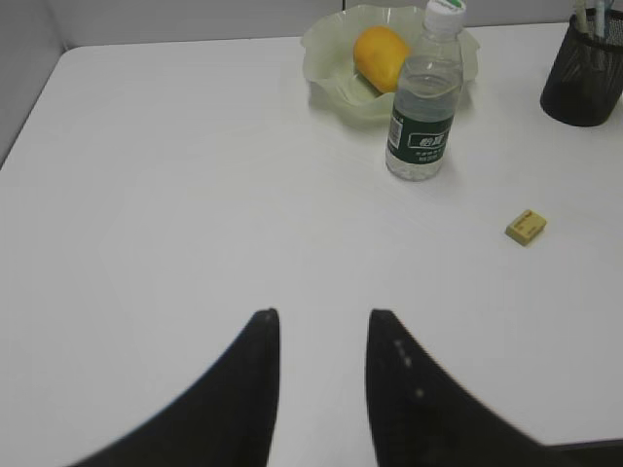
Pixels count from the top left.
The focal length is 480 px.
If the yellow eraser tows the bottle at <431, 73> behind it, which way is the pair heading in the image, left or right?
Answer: right
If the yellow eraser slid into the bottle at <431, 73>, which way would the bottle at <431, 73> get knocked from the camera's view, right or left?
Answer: left
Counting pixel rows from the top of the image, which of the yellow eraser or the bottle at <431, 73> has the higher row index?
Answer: the yellow eraser
